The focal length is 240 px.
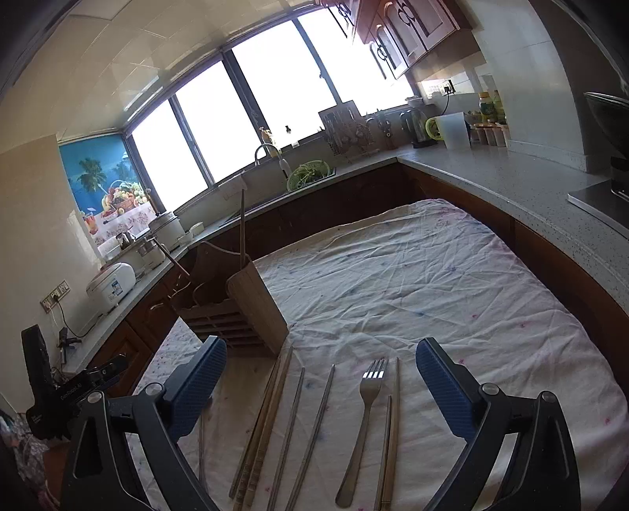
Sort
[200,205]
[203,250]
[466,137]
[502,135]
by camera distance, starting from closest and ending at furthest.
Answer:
[203,250]
[502,135]
[466,137]
[200,205]

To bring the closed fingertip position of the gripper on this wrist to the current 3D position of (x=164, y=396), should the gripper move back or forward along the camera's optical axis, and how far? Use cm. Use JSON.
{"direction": "back", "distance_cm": 6.6}

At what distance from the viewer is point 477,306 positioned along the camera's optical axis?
0.258 meters

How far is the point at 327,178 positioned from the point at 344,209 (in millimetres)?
194

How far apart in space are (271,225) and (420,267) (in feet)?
3.689

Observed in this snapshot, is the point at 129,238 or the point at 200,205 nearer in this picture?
the point at 129,238

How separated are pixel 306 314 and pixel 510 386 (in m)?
0.322

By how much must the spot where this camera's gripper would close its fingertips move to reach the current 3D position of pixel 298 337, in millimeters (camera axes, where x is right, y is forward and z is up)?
(-34, 233, -67)

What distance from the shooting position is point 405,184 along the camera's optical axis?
1190 mm

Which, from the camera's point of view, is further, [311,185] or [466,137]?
[311,185]

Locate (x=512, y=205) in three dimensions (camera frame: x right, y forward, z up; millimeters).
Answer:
(343, 317, 115)

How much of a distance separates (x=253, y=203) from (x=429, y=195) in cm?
137.7

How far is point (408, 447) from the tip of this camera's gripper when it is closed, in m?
0.149

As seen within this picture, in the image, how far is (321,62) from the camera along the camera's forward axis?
1.411 metres

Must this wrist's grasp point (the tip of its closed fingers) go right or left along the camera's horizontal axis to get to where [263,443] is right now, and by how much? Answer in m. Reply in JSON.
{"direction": "left", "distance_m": 0.065}

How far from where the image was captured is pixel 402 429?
0.182 m

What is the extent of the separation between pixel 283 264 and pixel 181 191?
2.064 m

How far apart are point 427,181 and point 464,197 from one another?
1.046 feet

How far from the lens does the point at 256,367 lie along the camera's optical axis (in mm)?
336

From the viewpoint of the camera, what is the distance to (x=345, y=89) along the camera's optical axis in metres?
1.530

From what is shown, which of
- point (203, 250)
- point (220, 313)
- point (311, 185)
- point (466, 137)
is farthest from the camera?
point (311, 185)

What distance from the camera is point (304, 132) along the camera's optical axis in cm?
171.4

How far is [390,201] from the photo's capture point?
4.107 ft

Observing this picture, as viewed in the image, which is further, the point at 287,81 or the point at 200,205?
the point at 200,205

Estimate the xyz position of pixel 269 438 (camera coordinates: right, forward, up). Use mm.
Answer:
(-57, 224, -192)

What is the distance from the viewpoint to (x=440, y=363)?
0.084m

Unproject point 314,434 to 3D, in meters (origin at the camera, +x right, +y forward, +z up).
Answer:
(-0.006, 0.212, -0.173)
